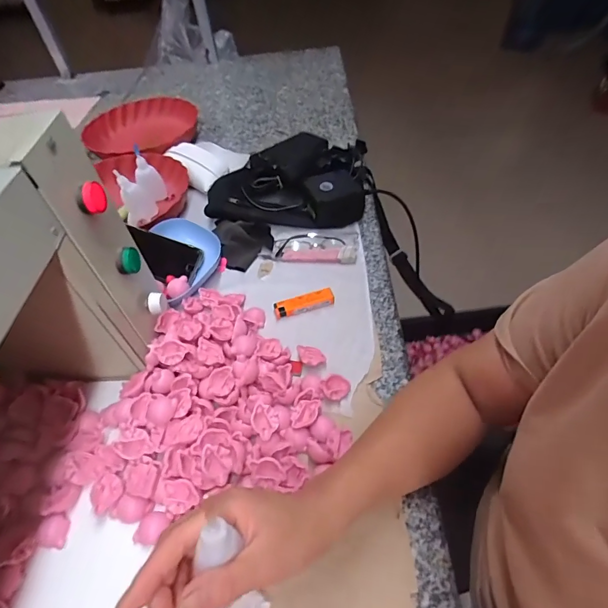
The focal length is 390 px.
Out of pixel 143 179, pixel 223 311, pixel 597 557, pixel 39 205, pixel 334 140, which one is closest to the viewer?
pixel 597 557

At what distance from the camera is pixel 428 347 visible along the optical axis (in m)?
1.264

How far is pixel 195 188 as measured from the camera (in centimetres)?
73.5

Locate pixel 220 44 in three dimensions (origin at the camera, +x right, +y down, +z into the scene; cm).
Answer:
(-27.7, -85.9, 129.8)

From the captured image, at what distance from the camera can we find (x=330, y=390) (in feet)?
1.424

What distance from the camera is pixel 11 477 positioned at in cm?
37.8

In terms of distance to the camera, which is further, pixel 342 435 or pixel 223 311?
pixel 223 311

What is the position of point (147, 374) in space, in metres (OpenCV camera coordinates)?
(-0.179, 0.081, 0.448)

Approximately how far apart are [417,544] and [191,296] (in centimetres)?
39.5

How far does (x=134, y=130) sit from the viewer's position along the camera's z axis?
930 mm

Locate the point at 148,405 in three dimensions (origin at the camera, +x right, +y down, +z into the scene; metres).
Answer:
(-0.164, 0.107, 0.413)

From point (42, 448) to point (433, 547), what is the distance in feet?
1.276

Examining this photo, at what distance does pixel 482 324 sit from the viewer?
1236mm

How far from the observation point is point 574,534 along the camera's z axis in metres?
0.254

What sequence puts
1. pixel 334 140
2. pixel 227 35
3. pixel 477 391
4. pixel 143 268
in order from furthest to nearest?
pixel 227 35, pixel 334 140, pixel 143 268, pixel 477 391

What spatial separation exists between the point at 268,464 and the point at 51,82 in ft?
4.668

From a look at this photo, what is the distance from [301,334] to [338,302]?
75mm

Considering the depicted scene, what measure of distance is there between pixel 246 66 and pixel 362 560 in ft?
4.123

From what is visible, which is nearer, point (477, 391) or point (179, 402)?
point (477, 391)

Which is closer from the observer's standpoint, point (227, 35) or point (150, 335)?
point (150, 335)

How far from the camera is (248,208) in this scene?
63.6 centimetres

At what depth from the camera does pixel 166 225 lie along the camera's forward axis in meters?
0.593

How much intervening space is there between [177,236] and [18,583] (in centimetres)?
43.0
